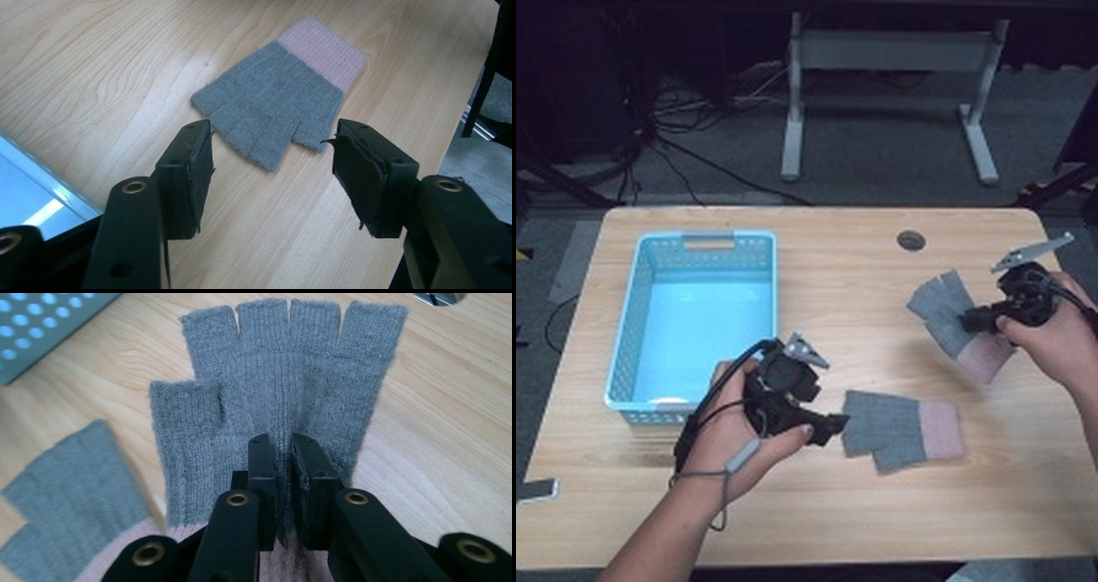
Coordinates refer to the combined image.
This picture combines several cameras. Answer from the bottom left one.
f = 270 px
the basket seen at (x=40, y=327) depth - 24.4cm
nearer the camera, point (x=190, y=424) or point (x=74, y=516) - point (x=190, y=424)
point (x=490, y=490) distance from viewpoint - 18.2cm
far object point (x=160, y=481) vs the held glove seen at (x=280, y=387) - point (x=160, y=481)
